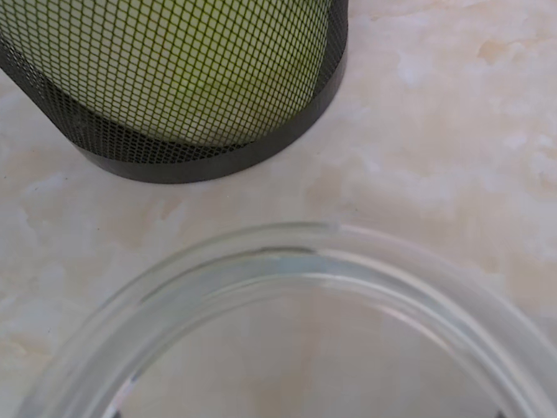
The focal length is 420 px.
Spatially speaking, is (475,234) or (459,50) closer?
(475,234)

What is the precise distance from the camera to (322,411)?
16.2 cm

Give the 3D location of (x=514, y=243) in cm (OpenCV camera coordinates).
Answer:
(10.8, 1.4, 18.4)

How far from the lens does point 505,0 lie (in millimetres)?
264

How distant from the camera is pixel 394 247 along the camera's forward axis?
0.624ft

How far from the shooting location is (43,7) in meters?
0.15

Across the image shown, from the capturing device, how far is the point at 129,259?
0.21 meters

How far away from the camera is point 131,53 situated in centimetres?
16.4

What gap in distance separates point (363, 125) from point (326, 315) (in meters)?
0.10

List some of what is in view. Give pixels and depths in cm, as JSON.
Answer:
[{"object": "open jar", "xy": [304, 356], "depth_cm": 17.3}]

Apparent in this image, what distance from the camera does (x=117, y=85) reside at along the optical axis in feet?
0.59

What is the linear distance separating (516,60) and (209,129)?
0.606 feet

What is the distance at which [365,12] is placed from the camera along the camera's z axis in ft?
0.92

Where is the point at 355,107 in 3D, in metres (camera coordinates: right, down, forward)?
(0.046, -0.055, 0.239)

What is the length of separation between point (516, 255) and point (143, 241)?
0.18 metres

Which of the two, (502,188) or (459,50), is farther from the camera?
(459,50)

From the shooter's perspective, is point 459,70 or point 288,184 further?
point 459,70

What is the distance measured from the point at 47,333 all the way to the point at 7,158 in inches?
4.61
